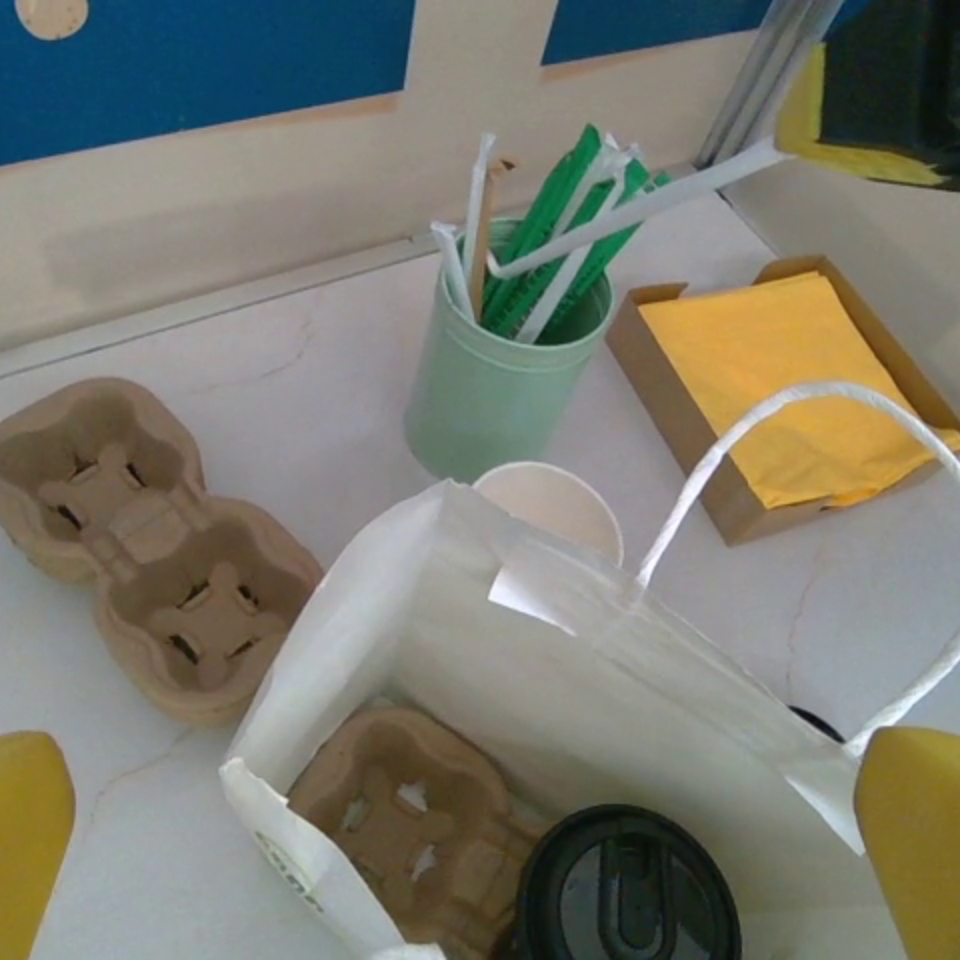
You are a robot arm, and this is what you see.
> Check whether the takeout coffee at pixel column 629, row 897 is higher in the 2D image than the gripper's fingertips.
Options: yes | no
no
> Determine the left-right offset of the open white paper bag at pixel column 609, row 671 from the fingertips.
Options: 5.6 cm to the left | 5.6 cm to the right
5.6 cm to the right
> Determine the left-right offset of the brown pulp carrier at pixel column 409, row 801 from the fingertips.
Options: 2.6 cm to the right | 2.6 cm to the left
2.6 cm to the left
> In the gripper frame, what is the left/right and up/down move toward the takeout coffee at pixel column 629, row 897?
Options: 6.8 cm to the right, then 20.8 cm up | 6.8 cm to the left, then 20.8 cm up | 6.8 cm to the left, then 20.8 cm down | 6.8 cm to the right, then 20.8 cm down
6.8 cm to the right, then 20.8 cm down
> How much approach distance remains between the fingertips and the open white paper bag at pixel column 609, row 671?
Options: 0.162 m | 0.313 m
0.162 m
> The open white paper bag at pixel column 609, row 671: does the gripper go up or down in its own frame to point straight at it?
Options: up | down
down
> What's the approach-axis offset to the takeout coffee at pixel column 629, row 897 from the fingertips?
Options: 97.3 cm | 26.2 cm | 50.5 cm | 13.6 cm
13.6 cm
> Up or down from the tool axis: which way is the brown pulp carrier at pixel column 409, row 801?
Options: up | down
down
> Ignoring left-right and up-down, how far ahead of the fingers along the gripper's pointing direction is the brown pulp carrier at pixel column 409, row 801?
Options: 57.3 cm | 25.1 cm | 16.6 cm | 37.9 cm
25.1 cm
